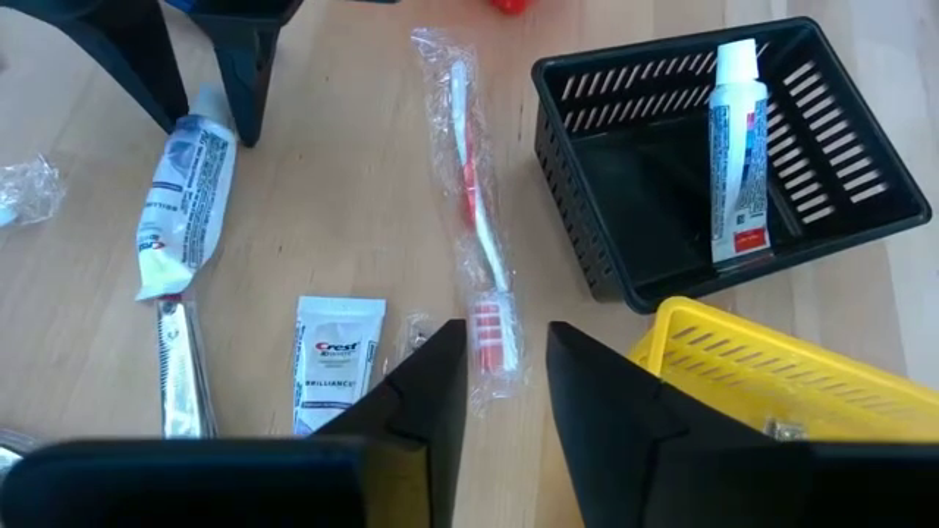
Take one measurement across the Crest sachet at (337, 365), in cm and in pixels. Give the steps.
Actual size ≈ 3.1 cm
Edge pixels: (294, 363), (371, 368)
Size in pixels = √((371 - 294)² + (368 - 363)²) = 77 px
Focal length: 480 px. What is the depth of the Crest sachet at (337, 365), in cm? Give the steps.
Distance = focal length · actual size / size in pixels = 480 · 3.1 / 77 = 19.3 cm
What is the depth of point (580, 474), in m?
0.08
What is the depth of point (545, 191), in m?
0.24
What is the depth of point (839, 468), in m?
0.03
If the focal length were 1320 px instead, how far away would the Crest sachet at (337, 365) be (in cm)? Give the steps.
Distance = focal length · actual size / size in pixels = 1320 · 3.1 / 77 = 53.1 cm
